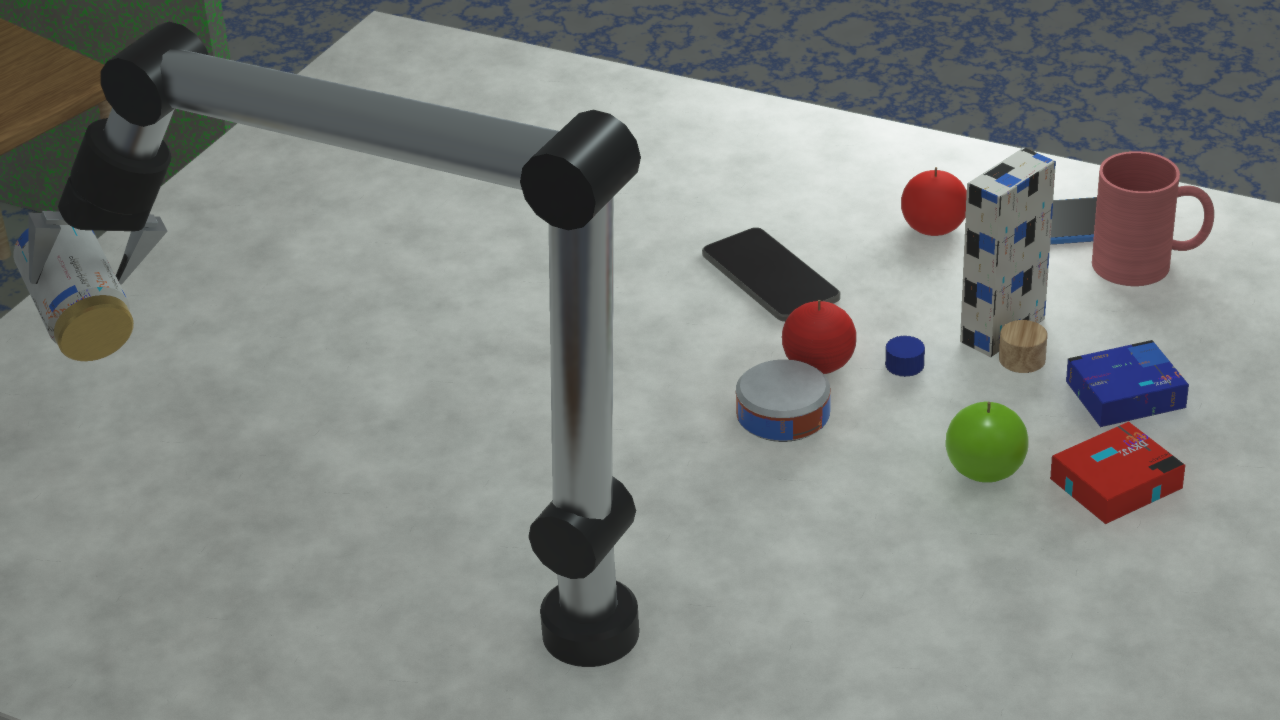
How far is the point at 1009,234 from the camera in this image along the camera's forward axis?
2.15 metres

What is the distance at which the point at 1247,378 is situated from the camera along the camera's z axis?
7.140ft

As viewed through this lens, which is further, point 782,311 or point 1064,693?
point 782,311

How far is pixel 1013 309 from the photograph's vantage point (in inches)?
87.10

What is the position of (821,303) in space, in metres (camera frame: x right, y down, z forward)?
(0.167, -0.052, 2.193)

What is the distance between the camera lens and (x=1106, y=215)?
2.27 meters

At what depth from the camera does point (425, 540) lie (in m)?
2.04

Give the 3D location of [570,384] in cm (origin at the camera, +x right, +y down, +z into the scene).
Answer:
(-5.1, 1.8, 175.2)

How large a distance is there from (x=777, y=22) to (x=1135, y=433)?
96.59 inches

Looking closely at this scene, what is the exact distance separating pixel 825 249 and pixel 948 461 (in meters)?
0.35

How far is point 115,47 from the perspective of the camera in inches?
145.12

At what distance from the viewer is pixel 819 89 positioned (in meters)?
4.22

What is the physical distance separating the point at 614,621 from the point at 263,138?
0.92m

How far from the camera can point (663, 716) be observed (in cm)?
185.9

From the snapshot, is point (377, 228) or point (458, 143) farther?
point (377, 228)

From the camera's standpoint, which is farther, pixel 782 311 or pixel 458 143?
pixel 782 311

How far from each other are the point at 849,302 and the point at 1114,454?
1.151 ft
